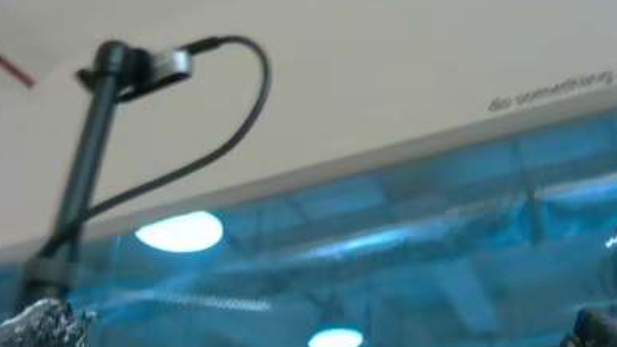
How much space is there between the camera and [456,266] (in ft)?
4.612

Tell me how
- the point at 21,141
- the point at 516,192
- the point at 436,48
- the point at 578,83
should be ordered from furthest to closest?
1. the point at 21,141
2. the point at 516,192
3. the point at 436,48
4. the point at 578,83

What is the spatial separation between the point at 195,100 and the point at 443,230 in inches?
26.67

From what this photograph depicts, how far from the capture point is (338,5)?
120.0 cm

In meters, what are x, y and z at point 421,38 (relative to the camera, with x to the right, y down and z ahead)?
(0.240, -0.287, 1.073)

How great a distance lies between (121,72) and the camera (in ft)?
1.660

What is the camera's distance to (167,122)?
1.162 metres

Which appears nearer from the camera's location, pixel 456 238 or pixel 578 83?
pixel 578 83

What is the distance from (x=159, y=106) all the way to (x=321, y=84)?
374mm

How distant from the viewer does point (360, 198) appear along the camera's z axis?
1239mm

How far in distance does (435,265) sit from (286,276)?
1.434ft

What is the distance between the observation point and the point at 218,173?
1226 millimetres

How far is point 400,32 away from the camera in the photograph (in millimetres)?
1103

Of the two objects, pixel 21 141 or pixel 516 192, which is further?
pixel 21 141

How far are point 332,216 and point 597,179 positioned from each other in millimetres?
607

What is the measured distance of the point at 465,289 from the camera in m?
1.482

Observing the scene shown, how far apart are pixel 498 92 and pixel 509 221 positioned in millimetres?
391

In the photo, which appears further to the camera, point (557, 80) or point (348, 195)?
point (348, 195)

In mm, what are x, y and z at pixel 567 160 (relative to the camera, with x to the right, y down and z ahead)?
(538, -26, 1049)

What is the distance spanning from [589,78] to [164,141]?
2.846 ft

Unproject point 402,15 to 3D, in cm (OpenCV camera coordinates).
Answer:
(20.8, -35.1, 111.2)

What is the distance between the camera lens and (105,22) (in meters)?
1.508

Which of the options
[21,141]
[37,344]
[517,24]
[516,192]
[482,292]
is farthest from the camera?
[21,141]
